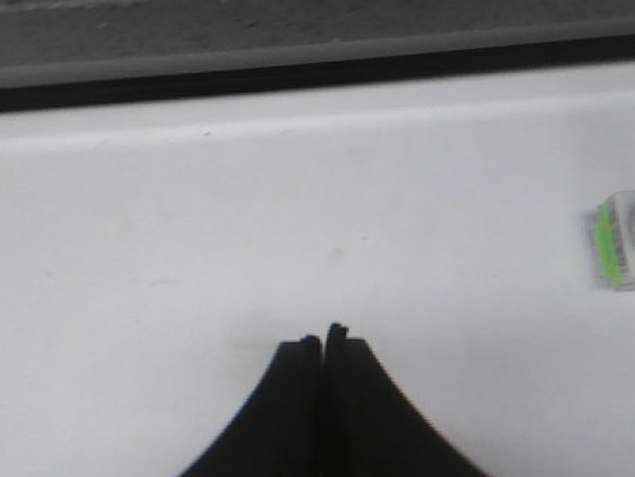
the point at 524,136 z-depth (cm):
33.7
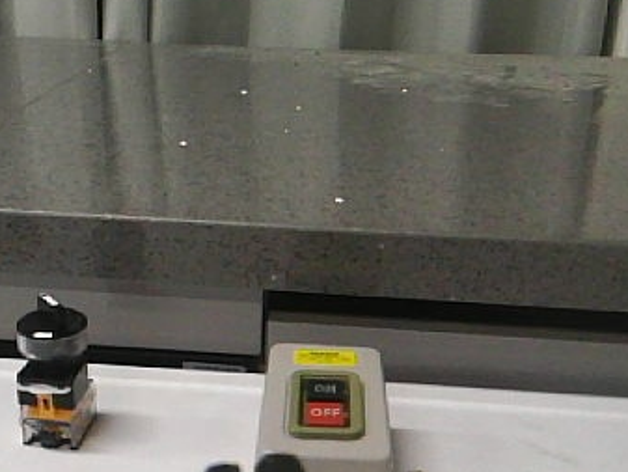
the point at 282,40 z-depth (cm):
113.3
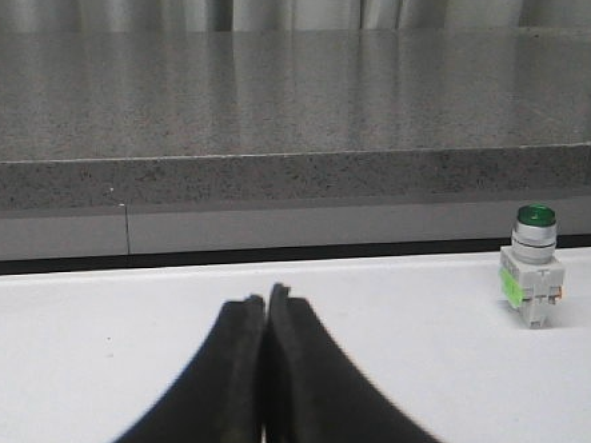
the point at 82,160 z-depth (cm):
48.6
